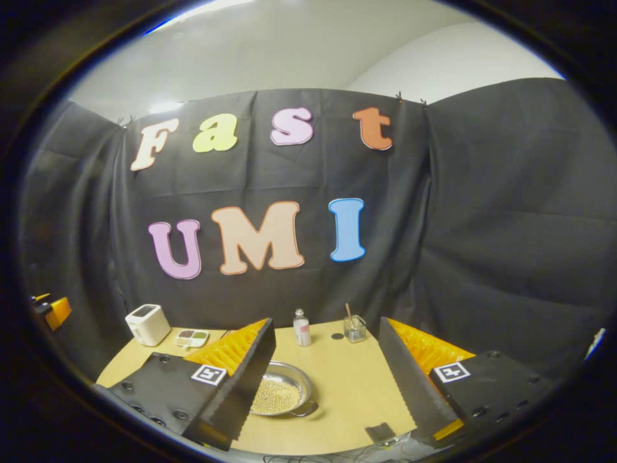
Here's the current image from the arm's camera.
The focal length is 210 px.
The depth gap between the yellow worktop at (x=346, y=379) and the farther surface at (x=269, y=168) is 374 millimeters.
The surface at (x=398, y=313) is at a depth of 923 millimeters.
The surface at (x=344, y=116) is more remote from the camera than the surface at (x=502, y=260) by 393 millimeters.
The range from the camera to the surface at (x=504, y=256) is 450 millimeters.
